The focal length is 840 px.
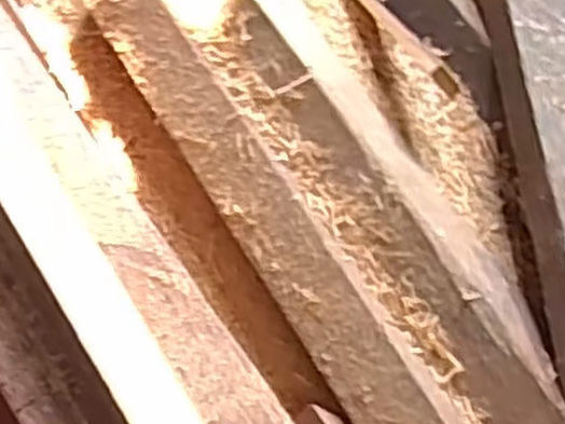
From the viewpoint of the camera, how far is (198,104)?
0.913 m

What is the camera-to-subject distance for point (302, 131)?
0.902m

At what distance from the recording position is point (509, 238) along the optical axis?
98.7 cm

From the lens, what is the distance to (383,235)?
875 mm

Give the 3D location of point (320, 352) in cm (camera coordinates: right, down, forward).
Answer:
(3.6, 13.9, 85.0)

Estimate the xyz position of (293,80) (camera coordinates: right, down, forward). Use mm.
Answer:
(9, -138, 908)

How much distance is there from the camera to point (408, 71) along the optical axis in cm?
108.3

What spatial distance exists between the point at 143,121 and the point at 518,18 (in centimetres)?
43.5

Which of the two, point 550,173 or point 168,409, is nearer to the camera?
point 168,409

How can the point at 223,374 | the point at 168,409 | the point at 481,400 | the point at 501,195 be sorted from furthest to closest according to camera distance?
the point at 501,195 > the point at 481,400 > the point at 223,374 > the point at 168,409

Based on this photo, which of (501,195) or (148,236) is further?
(501,195)

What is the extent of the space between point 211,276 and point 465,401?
28.9cm

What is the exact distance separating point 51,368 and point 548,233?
503mm

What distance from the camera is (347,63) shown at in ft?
3.378

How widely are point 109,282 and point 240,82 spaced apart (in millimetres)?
338

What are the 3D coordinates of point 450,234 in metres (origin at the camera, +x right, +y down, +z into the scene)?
(0.164, 0.024, 0.897)

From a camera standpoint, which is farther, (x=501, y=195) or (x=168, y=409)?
(x=501, y=195)

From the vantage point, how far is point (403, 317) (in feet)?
2.824

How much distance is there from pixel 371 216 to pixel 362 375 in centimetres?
16.0

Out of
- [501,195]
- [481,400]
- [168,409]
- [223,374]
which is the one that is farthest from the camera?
[501,195]

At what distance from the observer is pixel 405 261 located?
86.9 centimetres

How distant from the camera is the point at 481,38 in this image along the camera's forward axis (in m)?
1.082
